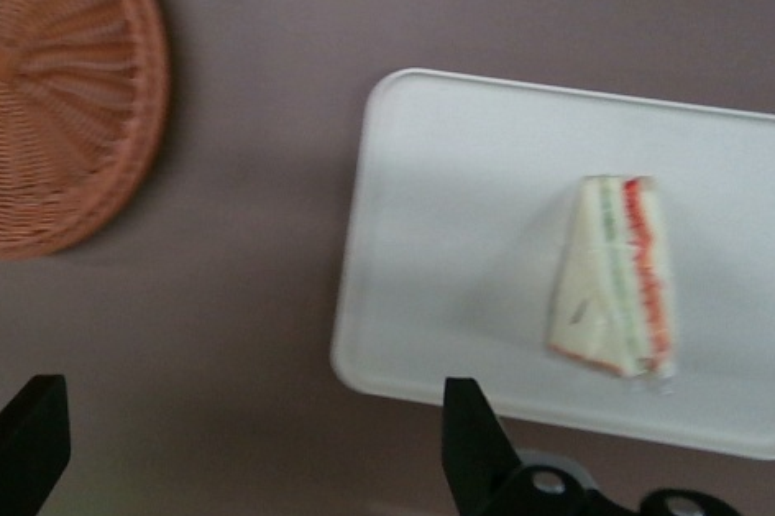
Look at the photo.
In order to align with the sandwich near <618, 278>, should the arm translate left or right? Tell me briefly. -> The answer is right.
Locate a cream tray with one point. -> <452, 222>
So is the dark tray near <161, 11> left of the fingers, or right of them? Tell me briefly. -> There isn't a dark tray in this view.
